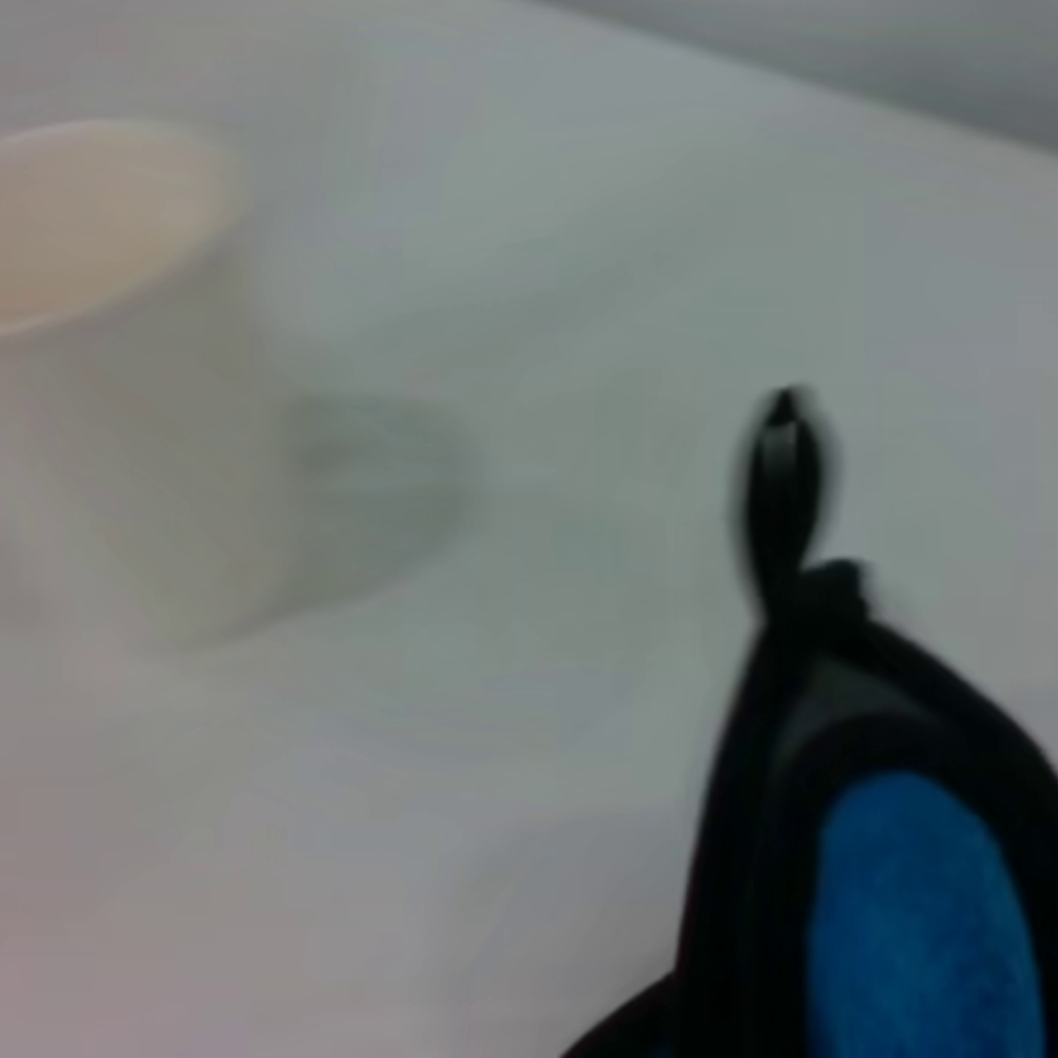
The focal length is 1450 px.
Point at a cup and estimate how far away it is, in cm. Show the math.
Location: (41, 284)
Endpoints: (13, 137), (110, 626)
Span in the image = √((110 - 13)² + (626 - 137)²) = 499 px
Real span ≈ 10.6 cm
Depth = focal length × real span / span in the image = 1450 × 10.6 / 499 = 30.8 cm
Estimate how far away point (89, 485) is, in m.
0.28
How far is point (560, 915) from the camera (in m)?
0.26
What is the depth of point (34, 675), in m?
0.32
